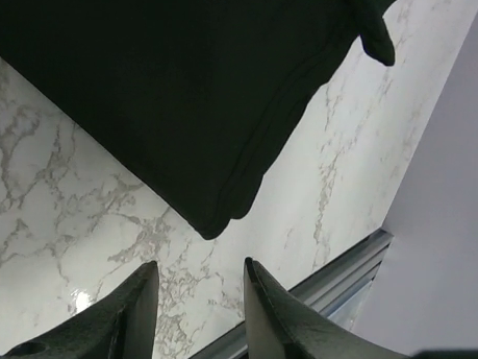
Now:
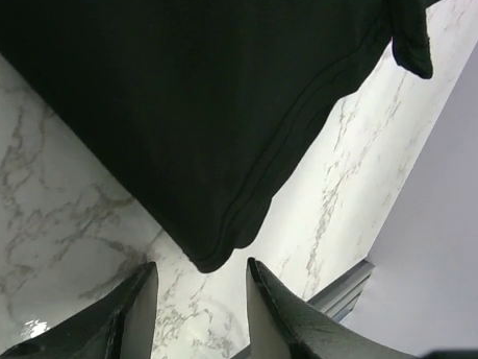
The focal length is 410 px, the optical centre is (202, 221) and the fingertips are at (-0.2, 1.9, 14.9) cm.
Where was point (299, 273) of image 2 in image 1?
[306, 242]
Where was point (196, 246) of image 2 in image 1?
[197, 218]
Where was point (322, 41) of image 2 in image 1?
[291, 46]
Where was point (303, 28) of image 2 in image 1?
[271, 39]
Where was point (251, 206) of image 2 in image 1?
[243, 183]
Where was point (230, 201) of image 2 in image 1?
[224, 180]
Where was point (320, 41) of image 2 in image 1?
[289, 46]
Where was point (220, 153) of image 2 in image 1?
[210, 144]
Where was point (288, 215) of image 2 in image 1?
[286, 190]
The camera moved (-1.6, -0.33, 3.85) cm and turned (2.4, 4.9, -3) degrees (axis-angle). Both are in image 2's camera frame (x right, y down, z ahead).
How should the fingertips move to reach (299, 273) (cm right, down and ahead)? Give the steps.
In image 1: (306, 242)
Lens distortion: small
Corrected for the turn = (306, 242) rotated by (-2.4, -4.9, 3) degrees = (268, 263)
Shift in x = 268 − 299 = -31 px
Pixels from centre = 268 − 202 = 66 px
Depth = (focal length × move right − pixels from centre × move ahead) / shift = (410 × (-1.6) − 66 × 3.85) / (-31) = (-656 − 254.1) / (-31) = -910.1 / (-31) = 29.4 cm
Right of the camera = (x − centre x) × depth / focal length = (299 − 202) × 29.4 / 410 = 7.0 cm
Down from the camera = (y − centre y) × depth / focal length = (273 − 221) × 29.4 / 410 = 3.7 cm
Offset = (right, down, depth) − fingertips = (7.0, 3.7, 29.4) − (-0.2, 1.9, 14.9) = (7.2, 1.8, 14.5) cm
Is that point where the fingertips would close? no
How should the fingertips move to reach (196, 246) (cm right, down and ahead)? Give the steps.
In image 1: (197, 218)
Lens distortion: small
Corrected for the turn = (197, 218) rotated by (-2.4, -4.9, 3) degrees = (162, 234)
Shift in x = 162 − 196 = -34 px
Pixels from centre = 162 − 202 = -40 px
Depth = (focal length × move right − pixels from centre × move ahead) / shift = (410 × (-1.6) − (-40) × 3.85) / (-34) = (-656 − (-154)) / (-34) = -502 / (-34) = 14.8 cm
Right of the camera = (x − centre x) × depth / focal length = (196 − 202) × 14.8 / 410 = -0.2 cm
Down from the camera = (y − centre y) × depth / focal length = (246 − 221) × 14.8 / 410 = 0.9 cm
Offset = (right, down, depth) − fingertips = (-0.2, 0.9, 14.8) − (-0.2, 1.9, 14.9) = (0.0, -1.0, -0.1) cm
Is that point where the fingertips would close? maybe
